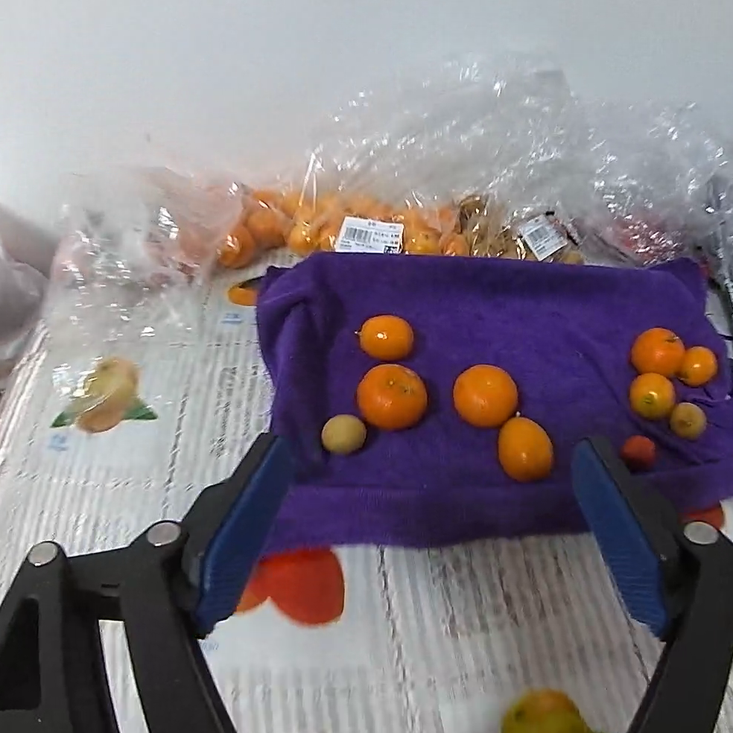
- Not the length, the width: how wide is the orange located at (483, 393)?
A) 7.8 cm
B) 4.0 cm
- B) 4.0 cm
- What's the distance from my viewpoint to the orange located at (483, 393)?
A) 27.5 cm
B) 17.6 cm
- A) 27.5 cm
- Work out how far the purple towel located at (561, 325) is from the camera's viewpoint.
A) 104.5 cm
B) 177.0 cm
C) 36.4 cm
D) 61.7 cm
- C) 36.4 cm
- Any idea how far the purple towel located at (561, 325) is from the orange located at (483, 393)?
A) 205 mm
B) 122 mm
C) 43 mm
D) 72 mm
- B) 122 mm
